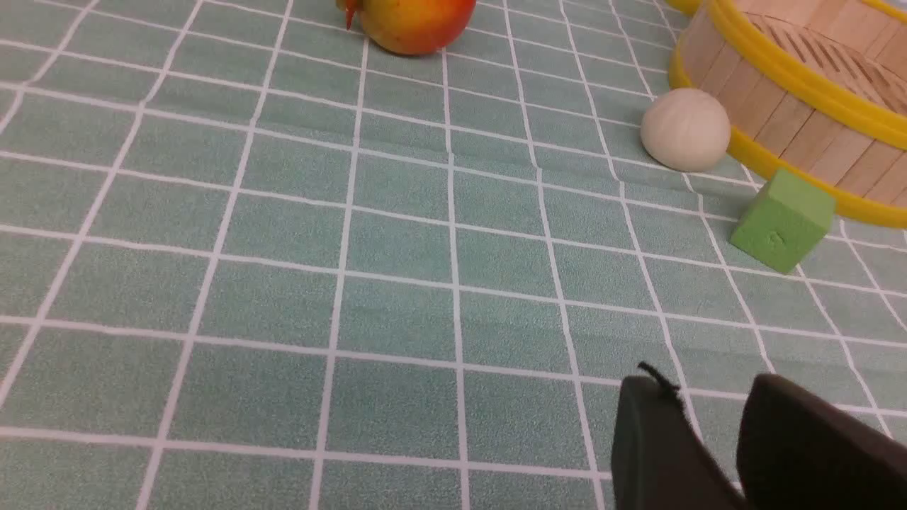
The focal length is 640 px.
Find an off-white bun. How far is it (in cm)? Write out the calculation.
Location: (685, 128)
Endpoints: (642, 118), (729, 140)
Span in the image = sqrt((729 - 642)^2 + (140 - 118)^2) = 90 px
Physical span ≈ 5.0 cm
Distance = focal length * physical span / span in the image = 640 * 5.0 / 90 = 35.6 cm
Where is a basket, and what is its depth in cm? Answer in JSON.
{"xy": [794, 121], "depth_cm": 37.3}
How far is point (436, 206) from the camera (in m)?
0.298
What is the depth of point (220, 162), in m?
0.280
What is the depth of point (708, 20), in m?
0.412
